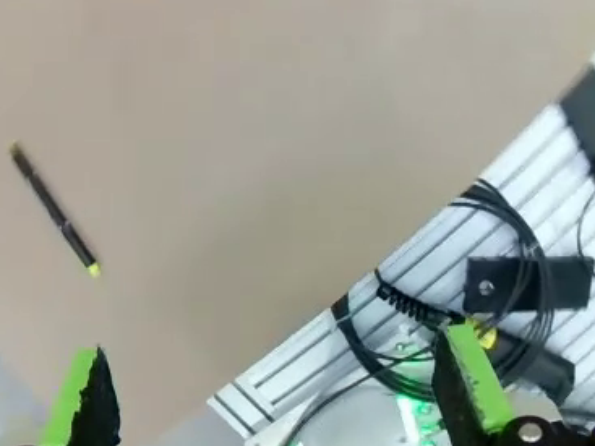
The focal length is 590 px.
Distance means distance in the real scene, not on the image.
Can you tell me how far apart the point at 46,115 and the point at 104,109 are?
56mm

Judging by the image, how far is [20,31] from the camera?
0.446 m

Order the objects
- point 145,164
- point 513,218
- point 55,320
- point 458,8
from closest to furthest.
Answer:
point 458,8
point 145,164
point 55,320
point 513,218

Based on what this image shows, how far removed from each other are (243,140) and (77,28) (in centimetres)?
16.9

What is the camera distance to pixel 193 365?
50.9 centimetres

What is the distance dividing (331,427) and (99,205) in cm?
35.1

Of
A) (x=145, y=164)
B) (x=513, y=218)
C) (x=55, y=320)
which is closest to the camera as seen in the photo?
(x=145, y=164)

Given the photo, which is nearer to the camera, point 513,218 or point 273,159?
point 273,159

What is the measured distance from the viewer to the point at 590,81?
0.558m

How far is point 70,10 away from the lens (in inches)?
17.31

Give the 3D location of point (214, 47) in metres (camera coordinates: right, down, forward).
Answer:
(-0.064, -0.137, 0.443)

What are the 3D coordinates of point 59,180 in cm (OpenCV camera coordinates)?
(-20.5, -3.4, 47.6)

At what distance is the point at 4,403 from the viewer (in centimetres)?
159.6

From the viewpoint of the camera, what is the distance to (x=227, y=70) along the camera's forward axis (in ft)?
1.465

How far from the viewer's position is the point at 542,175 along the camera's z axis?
59.9 centimetres

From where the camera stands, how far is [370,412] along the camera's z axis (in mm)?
622

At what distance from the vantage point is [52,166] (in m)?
0.473

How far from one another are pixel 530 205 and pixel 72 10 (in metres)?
0.498

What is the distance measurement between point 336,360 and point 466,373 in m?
0.551

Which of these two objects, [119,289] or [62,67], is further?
[119,289]

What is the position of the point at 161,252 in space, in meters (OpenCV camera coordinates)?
(-0.114, 0.025, 0.486)

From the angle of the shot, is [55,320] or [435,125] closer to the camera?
[435,125]

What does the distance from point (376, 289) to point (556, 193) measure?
0.734 ft
